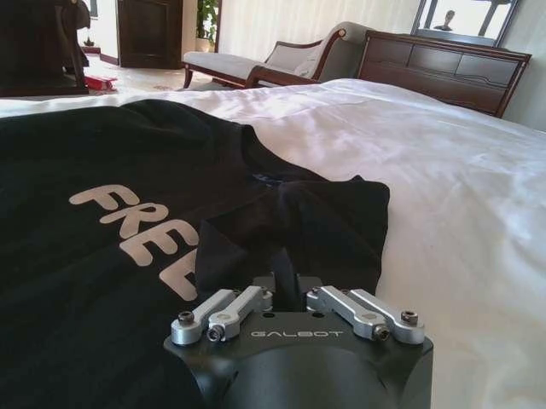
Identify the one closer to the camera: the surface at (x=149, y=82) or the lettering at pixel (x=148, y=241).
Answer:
The lettering at pixel (x=148, y=241).
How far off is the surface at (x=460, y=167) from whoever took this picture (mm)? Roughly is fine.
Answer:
518 mm.
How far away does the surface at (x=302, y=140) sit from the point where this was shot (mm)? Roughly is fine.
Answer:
519 mm.
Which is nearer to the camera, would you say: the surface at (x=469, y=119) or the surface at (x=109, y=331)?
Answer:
The surface at (x=109, y=331).
